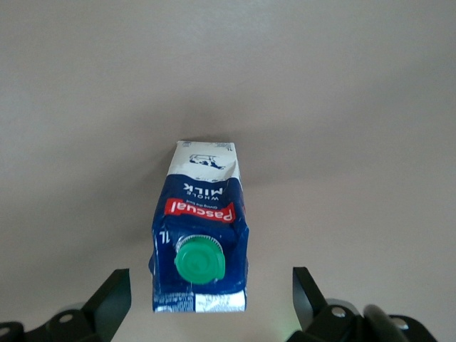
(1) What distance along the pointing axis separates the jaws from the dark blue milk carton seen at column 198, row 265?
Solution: 1 inch.
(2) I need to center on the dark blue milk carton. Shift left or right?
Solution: Left.
